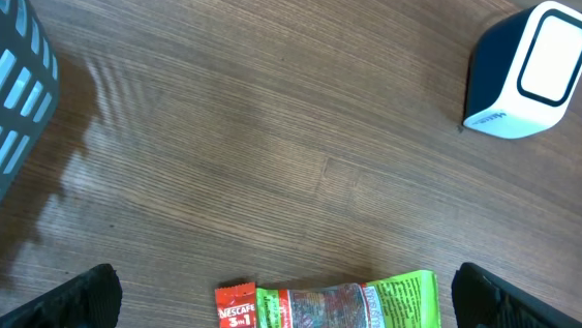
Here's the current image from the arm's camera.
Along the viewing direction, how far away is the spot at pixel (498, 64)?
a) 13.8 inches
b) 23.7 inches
a
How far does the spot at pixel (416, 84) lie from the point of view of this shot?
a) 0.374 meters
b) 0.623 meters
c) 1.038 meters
a
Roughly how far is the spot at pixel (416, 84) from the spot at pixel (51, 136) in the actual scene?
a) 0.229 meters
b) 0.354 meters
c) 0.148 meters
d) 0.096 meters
b
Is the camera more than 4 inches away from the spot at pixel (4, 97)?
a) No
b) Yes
b
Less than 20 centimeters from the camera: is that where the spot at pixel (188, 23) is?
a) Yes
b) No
b
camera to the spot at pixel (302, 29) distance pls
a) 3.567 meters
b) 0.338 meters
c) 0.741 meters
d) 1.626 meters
b
